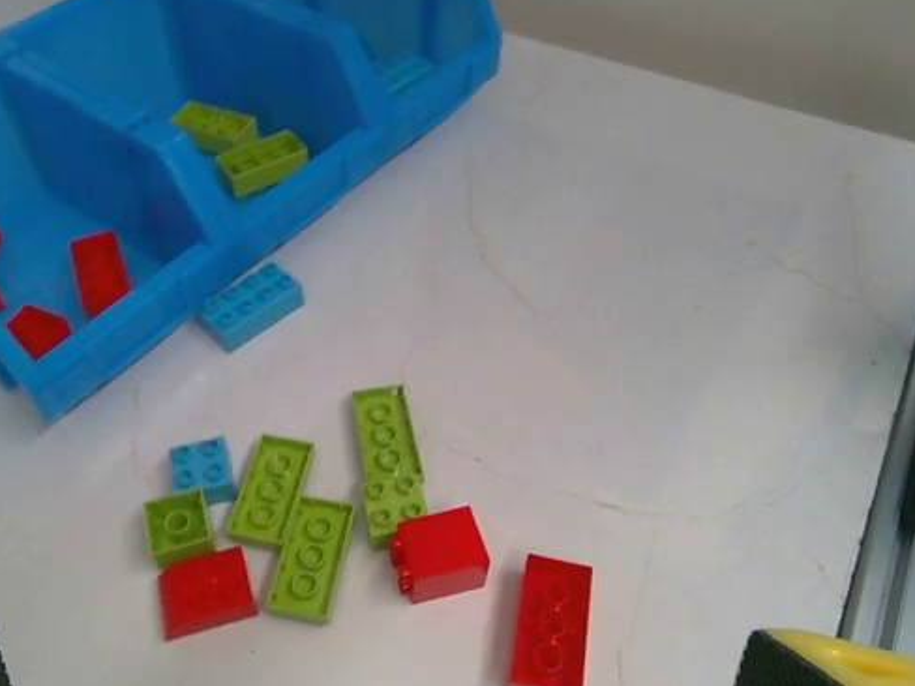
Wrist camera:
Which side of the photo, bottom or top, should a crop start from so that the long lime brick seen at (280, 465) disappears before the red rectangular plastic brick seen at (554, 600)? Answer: Top.
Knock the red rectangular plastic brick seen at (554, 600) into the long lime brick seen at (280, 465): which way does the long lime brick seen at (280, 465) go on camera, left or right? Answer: Left.
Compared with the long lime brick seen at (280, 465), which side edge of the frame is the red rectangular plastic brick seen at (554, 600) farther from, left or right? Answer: Left.
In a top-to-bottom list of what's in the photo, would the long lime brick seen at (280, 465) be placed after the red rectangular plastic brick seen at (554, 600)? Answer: No.
